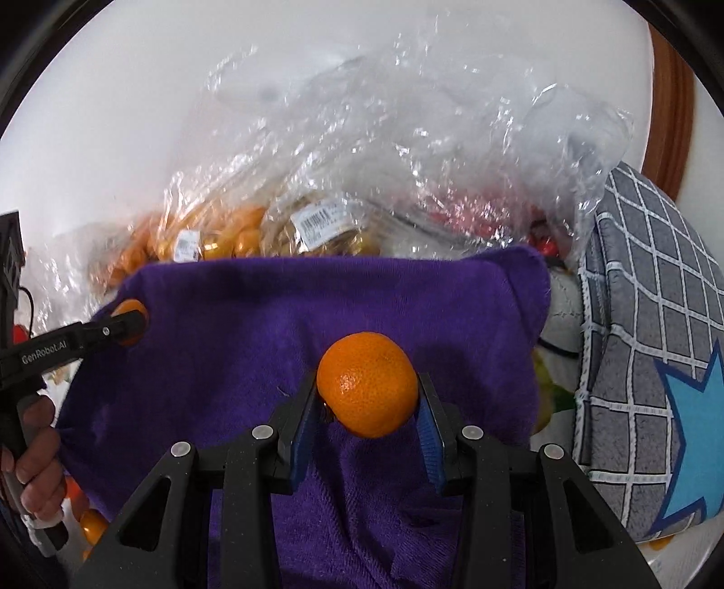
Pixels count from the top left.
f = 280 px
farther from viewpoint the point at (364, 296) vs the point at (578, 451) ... the point at (364, 296)
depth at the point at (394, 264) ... 0.169 metres
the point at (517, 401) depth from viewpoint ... 0.107 metres
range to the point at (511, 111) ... 0.122 metres
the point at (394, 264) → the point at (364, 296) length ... 0.029 metres
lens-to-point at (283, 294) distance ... 0.194 metres
